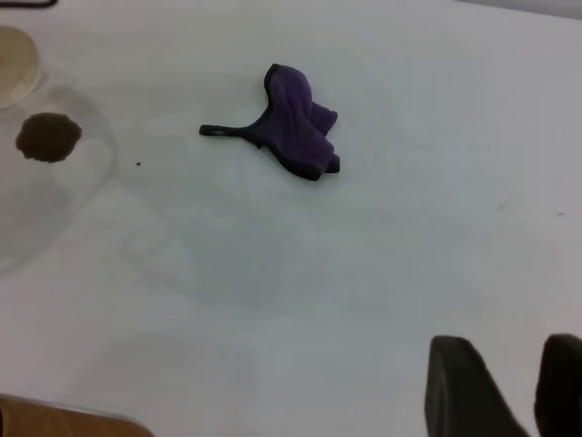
Query: the stain located at (x=49, y=136) how wide
Give it in centimetres.
Result: The stain located at (x=49, y=136): about 6.1 centimetres.
